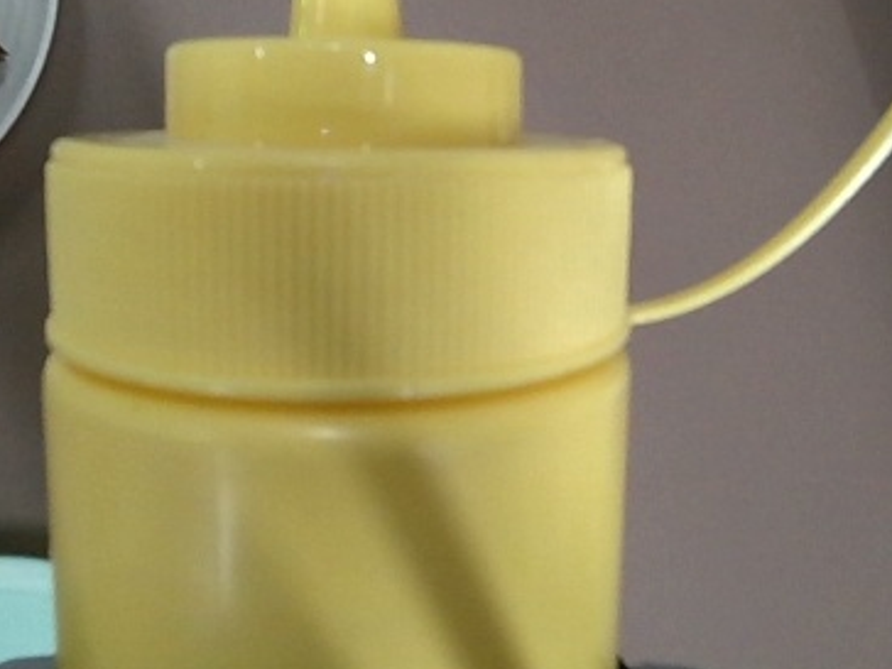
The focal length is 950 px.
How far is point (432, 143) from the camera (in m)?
0.077
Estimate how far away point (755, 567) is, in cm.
45.4
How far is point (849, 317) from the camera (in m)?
0.454
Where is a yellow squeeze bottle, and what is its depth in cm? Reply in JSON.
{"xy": [339, 327], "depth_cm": 6.9}
